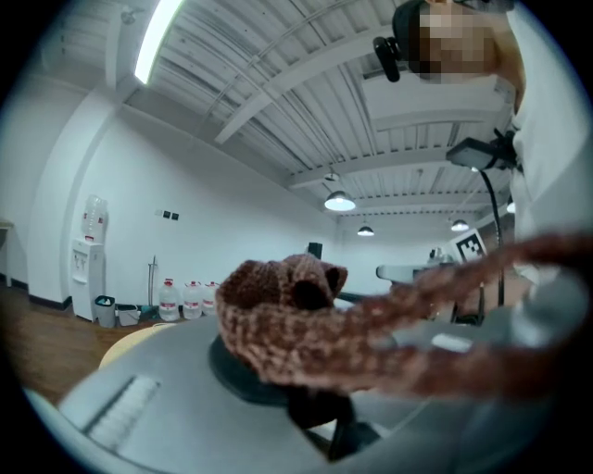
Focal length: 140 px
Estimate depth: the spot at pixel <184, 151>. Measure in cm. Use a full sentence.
The distance from the camera to the spot at pixel <184, 151> is 140 centimeters.
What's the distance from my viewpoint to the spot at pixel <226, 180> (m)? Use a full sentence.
Seen from the camera, the spot at pixel <226, 180> lies at a depth of 1.96 meters.
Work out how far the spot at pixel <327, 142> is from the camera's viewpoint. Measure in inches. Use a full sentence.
Along the camera's viewing axis, the spot at pixel <327, 142> is 78 inches out.
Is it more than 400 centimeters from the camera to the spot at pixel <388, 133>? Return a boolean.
false
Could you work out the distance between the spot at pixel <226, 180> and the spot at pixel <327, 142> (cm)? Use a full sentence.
Measured in 3D, the distance from the spot at pixel <226, 180> to the spot at pixel <327, 142> is 170 centimeters.
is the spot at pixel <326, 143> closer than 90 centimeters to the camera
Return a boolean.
false
